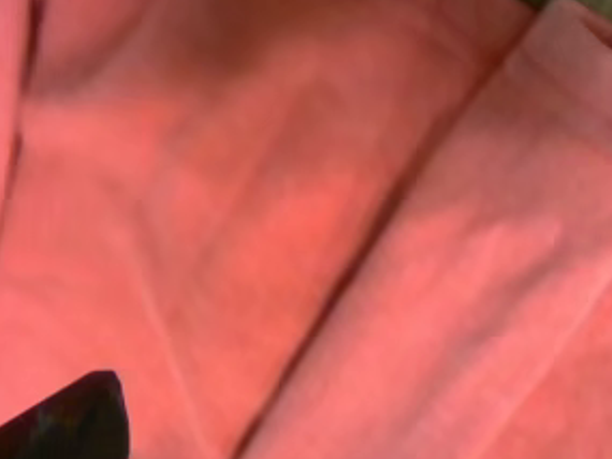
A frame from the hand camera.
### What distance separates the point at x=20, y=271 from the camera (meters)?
0.237 meters.

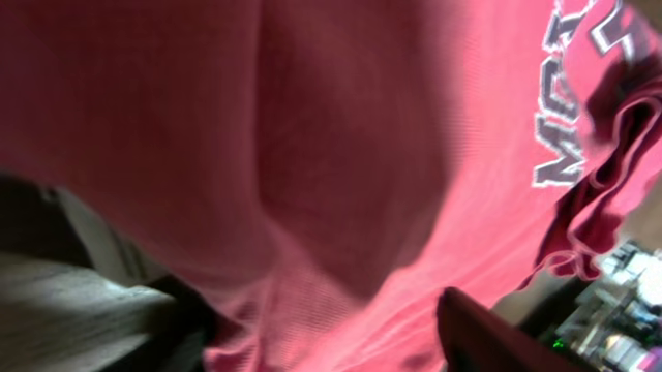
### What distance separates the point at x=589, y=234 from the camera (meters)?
0.199 meters.

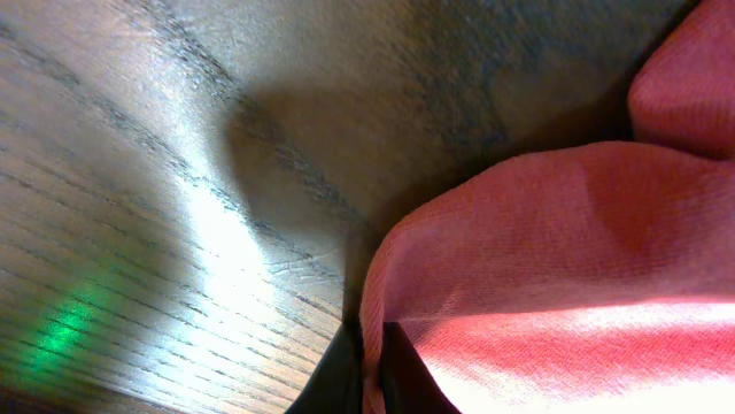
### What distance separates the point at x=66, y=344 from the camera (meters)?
0.094 meters.

